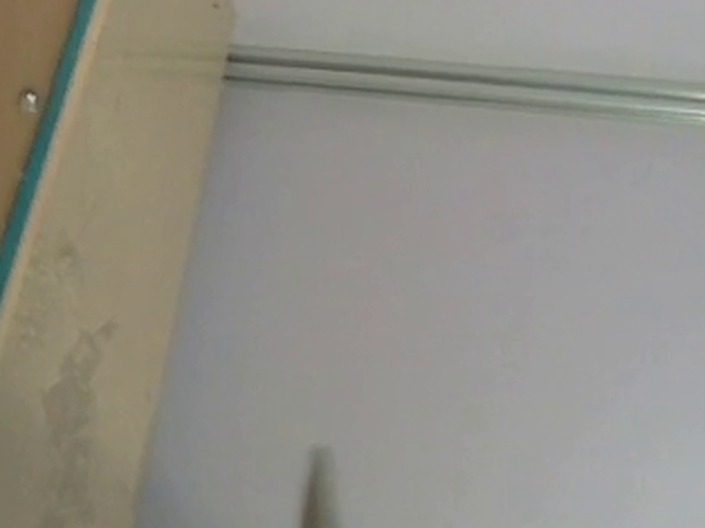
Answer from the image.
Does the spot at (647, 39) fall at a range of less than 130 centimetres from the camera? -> yep
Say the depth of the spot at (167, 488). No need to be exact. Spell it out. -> seventy-six centimetres
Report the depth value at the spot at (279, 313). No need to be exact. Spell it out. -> eighty-one centimetres
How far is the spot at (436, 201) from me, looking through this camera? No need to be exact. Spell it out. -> eighty-four centimetres
